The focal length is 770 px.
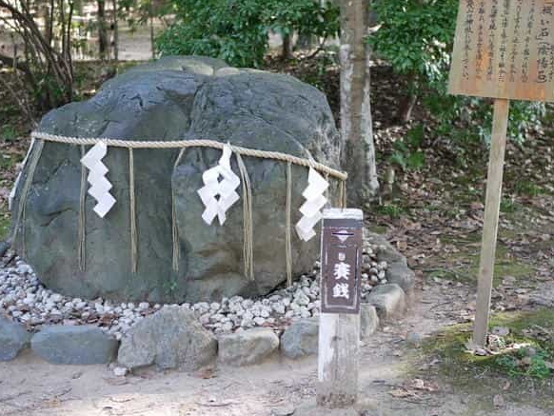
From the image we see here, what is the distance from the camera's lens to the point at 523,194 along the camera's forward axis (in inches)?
345

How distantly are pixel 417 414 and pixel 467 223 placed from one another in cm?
402

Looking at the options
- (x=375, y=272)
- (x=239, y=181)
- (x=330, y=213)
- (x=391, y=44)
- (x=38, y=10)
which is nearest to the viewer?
(x=330, y=213)

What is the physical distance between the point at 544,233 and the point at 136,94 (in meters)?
4.28

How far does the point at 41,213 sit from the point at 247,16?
3.15 metres

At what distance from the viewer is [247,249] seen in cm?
522

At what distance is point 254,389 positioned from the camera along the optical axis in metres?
4.49

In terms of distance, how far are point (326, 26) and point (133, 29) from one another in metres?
5.49

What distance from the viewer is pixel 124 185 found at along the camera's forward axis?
5.46m

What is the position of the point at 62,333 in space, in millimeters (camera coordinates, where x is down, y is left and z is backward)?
(790, 1349, -4901)

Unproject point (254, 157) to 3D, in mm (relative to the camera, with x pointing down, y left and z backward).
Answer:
(-340, 151, -5215)

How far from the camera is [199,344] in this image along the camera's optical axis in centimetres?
474

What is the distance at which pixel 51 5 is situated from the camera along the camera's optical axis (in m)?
10.2

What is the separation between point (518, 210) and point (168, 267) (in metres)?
4.29

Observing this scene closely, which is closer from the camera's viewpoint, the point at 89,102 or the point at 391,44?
the point at 89,102

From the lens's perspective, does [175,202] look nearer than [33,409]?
No

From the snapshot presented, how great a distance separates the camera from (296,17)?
7399mm

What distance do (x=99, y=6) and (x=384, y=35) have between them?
22.0ft

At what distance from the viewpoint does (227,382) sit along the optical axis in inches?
180

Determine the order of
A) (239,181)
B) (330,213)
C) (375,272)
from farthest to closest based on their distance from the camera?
1. (375,272)
2. (239,181)
3. (330,213)

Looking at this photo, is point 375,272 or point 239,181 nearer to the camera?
point 239,181

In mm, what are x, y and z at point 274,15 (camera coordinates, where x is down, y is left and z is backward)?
(-1868, 23, -7495)

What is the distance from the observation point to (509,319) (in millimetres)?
5402
